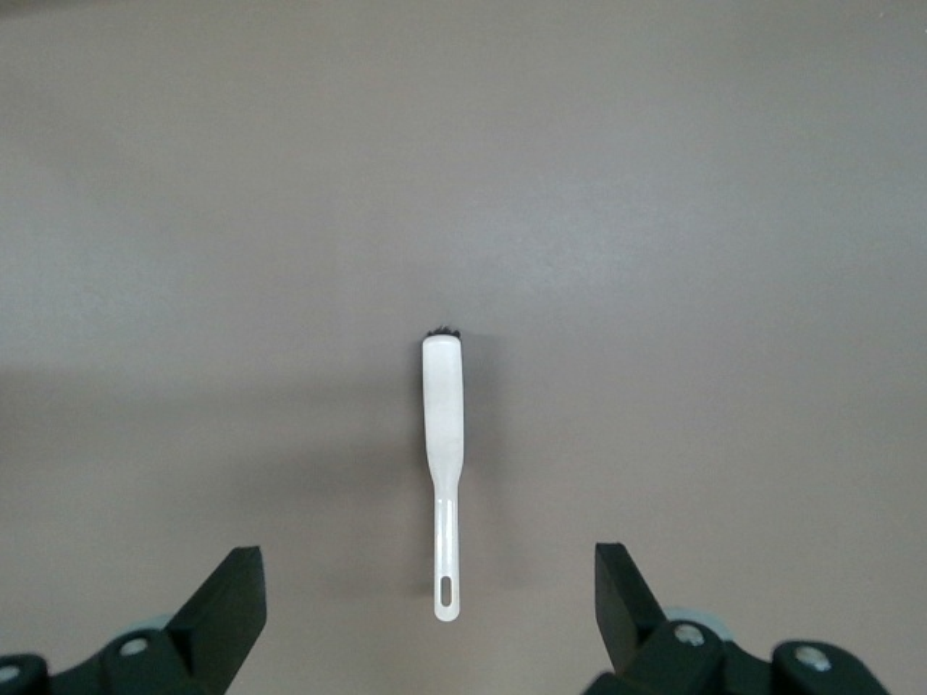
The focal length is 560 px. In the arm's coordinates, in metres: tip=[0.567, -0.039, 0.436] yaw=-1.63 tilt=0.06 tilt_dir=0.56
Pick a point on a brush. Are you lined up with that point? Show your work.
Brush: at (445, 420)
Going straight down, the gripper lands at: (468, 378)
Error right in the image ≈ -0.022 m
Error up in the image ≈ -0.036 m
Image right, in the arm's axes = (cos(yaw), sin(yaw)) = (cos(-1.63), sin(-1.63)) = (-0.059, -0.998)
Image up, in the arm's axes = (-sin(yaw), cos(yaw)) = (0.998, -0.059)
Move = error right * image right + error up * image up = -0.022 * (-0.059, -0.998) + (-0.036) * (0.998, -0.059) = (-0.035, 0.024) m
Target = tip + move = (0.567, -0.039) + (-0.035, 0.024) = (0.532, -0.015) m
Distance to move = sqrt((-0.035)^2 + 0.024^2) = 0.042 m
Lined up (within 0.02 m)? 0.042 >= 0.02, so no
